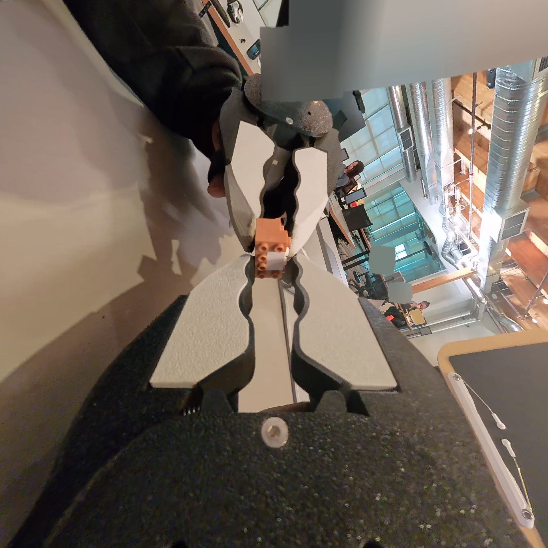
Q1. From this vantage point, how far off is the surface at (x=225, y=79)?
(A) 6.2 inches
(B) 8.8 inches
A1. (B) 8.8 inches

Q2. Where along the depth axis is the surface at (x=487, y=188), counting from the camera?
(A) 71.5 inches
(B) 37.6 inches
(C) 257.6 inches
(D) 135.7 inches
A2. (D) 135.7 inches

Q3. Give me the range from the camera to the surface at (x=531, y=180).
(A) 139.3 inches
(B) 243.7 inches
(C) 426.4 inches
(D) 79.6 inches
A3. (A) 139.3 inches

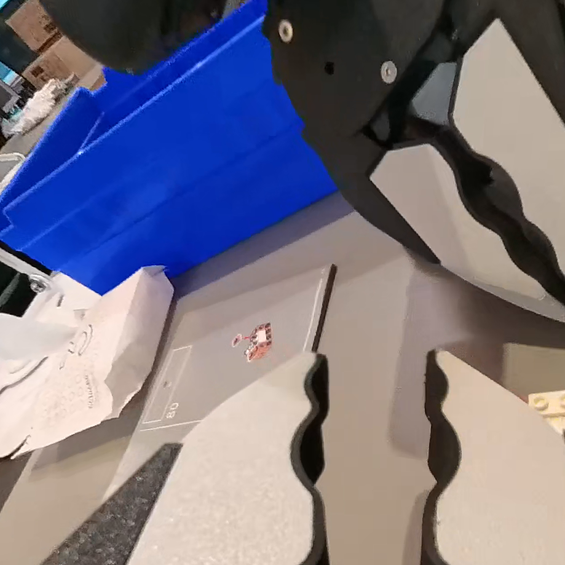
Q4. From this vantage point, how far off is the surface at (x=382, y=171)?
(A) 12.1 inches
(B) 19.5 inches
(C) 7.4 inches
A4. (C) 7.4 inches

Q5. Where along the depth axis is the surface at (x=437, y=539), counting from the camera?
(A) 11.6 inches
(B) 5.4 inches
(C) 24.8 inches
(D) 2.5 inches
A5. (D) 2.5 inches

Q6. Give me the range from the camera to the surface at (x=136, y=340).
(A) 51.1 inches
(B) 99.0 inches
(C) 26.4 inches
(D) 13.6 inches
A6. (D) 13.6 inches

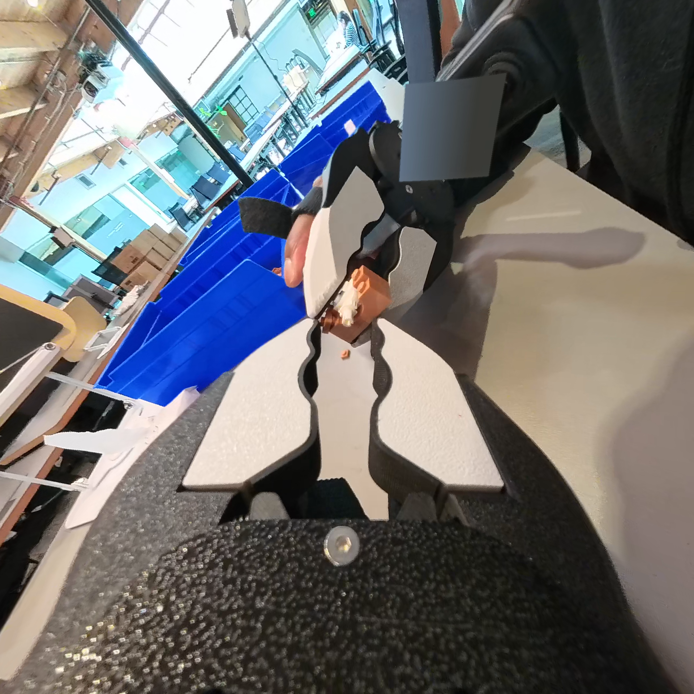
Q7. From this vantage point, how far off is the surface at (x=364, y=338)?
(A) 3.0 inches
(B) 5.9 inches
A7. (B) 5.9 inches

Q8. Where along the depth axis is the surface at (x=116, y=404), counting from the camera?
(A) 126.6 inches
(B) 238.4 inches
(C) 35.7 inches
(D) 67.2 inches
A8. (D) 67.2 inches

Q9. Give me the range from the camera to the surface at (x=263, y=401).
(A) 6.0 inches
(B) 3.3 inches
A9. (B) 3.3 inches

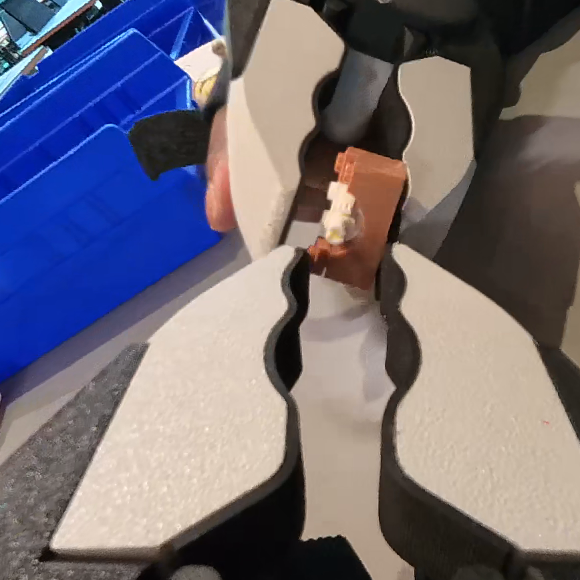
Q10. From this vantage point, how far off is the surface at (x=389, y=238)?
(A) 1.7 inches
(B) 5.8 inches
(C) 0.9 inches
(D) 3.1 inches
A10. (B) 5.8 inches

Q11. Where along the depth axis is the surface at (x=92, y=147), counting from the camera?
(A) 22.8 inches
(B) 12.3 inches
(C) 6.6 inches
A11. (B) 12.3 inches

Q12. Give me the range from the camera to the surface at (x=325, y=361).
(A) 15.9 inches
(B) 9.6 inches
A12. (B) 9.6 inches

